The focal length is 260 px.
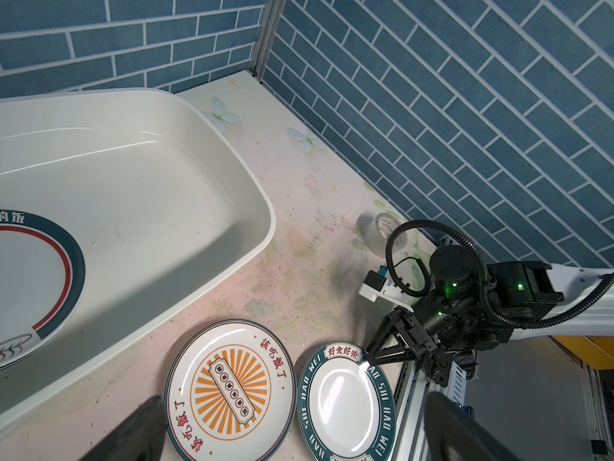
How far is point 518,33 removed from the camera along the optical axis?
1.760ft

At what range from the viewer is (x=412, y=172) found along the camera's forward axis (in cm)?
75.9

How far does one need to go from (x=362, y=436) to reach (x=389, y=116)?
26.38 inches

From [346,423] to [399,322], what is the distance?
0.560 feet

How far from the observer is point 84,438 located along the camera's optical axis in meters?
0.261

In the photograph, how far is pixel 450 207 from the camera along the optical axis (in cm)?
75.3

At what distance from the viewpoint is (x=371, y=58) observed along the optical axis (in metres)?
0.675

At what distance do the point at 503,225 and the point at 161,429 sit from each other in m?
0.839

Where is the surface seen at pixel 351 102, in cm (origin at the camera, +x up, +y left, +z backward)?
(32.0, -11.7, -74.9)

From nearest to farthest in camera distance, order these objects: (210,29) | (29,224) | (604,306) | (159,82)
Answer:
(29,224)
(604,306)
(159,82)
(210,29)

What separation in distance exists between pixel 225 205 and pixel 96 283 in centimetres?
22.6

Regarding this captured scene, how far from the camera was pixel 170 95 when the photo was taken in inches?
17.53

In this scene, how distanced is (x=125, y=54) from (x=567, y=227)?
38.37 inches

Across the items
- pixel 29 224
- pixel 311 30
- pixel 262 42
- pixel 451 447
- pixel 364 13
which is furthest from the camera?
pixel 262 42

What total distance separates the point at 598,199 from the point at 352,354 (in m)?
0.607

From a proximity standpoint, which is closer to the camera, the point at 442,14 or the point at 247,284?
the point at 247,284

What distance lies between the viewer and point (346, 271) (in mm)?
555

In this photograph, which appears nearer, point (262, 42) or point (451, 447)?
point (451, 447)

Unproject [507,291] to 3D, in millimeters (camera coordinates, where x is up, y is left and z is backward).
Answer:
(-80, -273, -368)

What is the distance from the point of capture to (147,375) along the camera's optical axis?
0.315 metres

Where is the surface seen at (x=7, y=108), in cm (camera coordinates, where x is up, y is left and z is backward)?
(14.4, 37.8, -32.4)

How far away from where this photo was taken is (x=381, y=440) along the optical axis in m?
0.402

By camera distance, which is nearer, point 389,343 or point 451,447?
point 451,447
